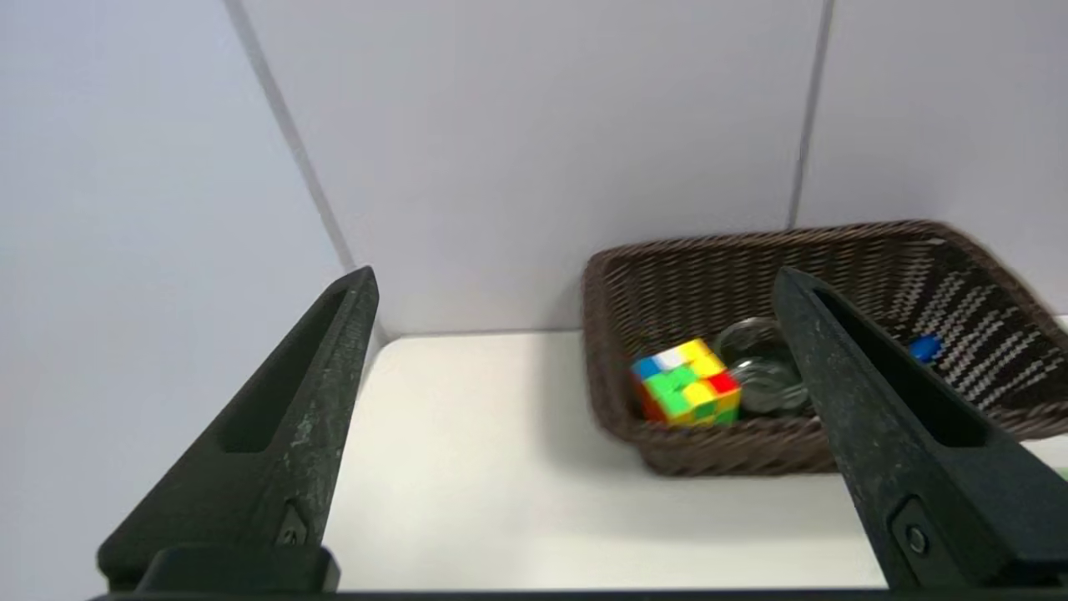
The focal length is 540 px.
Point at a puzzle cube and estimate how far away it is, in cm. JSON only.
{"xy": [687, 386], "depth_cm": 37.7}
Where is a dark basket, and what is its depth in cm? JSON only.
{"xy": [669, 290], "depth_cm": 46.9}
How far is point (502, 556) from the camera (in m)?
0.379
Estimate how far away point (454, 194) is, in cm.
46.1
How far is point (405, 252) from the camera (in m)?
0.507
